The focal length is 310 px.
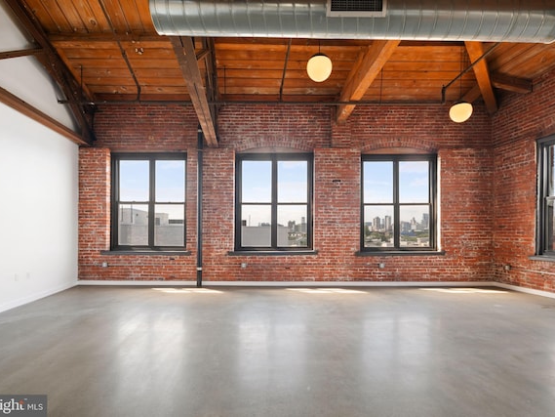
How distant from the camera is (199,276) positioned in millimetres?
6376

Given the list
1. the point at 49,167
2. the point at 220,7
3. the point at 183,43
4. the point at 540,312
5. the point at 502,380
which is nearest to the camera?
the point at 502,380

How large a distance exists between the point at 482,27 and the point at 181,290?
5921 millimetres

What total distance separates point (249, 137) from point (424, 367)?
5162mm

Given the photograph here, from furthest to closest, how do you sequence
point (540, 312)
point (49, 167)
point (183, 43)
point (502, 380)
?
1. point (49, 167)
2. point (540, 312)
3. point (183, 43)
4. point (502, 380)

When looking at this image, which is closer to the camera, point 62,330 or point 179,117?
point 62,330

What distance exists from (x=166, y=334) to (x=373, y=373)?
231 cm

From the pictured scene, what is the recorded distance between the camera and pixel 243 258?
254 inches

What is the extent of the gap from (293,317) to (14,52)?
218 inches

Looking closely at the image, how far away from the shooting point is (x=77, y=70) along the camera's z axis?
6.03 metres

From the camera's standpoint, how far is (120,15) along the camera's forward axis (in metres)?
4.90

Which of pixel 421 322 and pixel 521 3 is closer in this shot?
pixel 521 3

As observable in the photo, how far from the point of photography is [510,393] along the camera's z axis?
234cm

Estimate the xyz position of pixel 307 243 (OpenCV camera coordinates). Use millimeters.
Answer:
(656, 754, 6684)

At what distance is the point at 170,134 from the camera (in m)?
6.65

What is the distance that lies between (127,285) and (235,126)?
3.91 metres

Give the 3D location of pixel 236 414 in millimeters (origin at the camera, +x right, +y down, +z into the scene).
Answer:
(-276, 1405, 2152)

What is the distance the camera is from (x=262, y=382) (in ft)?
8.37

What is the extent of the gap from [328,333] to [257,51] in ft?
15.3

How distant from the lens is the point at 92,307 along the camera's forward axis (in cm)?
488

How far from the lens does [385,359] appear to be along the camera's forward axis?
2.92 meters

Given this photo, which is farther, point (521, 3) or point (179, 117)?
point (179, 117)

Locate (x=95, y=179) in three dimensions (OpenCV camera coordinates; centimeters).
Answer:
(-376, -60, 666)
